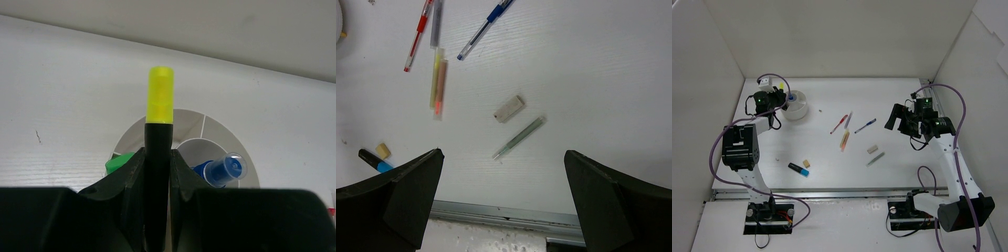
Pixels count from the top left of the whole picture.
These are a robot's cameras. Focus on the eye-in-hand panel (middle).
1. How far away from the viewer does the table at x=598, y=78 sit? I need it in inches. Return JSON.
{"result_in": 12}
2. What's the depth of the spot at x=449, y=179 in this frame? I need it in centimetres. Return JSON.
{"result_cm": 44}
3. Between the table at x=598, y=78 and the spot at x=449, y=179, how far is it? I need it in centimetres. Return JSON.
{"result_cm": 34}
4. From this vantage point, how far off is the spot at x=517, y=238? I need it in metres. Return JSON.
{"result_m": 0.40}
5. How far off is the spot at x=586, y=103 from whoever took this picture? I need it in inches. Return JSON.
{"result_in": 12}
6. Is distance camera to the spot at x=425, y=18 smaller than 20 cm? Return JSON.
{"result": false}
